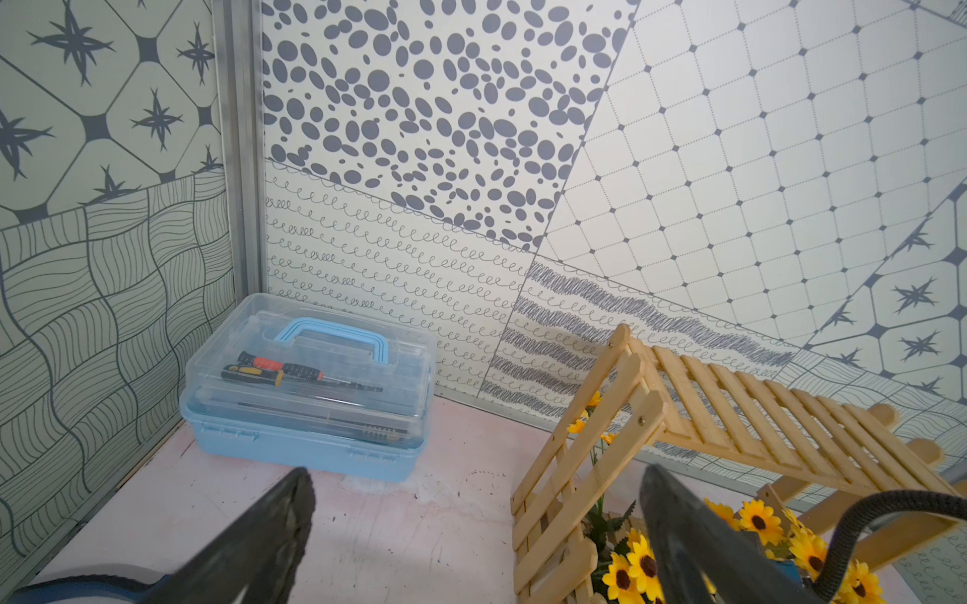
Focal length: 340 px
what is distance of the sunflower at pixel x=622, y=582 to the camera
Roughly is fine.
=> roughly 31 centimetres
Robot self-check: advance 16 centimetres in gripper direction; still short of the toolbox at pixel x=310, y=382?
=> yep
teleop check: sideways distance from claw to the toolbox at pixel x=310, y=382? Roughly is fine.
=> 20 centimetres left
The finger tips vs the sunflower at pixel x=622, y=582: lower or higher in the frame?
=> higher
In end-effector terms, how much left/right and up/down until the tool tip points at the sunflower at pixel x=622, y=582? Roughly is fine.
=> 13 centimetres right / 27 centimetres down
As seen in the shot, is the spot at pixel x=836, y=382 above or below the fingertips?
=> above
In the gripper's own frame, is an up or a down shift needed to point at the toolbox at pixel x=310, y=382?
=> down
